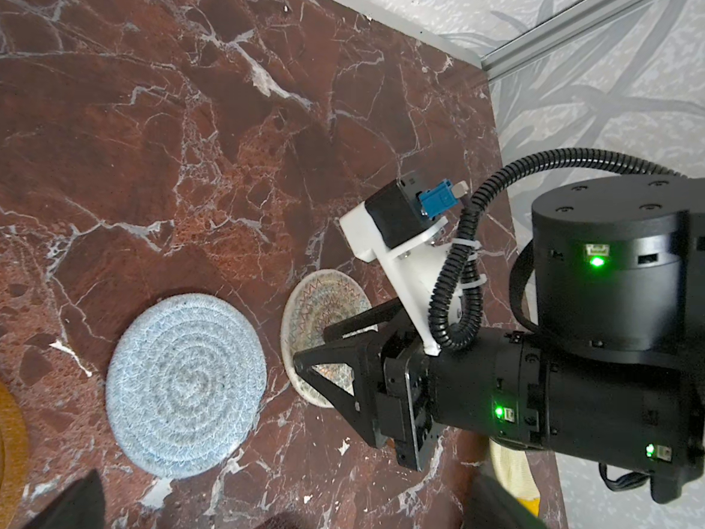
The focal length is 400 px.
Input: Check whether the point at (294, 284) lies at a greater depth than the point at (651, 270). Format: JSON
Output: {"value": true}
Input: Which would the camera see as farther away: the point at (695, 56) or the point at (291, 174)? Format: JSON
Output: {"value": "point at (695, 56)"}
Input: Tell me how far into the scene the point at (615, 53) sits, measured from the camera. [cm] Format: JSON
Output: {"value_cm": 62.4}
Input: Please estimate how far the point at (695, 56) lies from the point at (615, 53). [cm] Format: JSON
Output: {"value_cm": 8.3}
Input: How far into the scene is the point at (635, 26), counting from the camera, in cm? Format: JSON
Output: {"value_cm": 60.9}
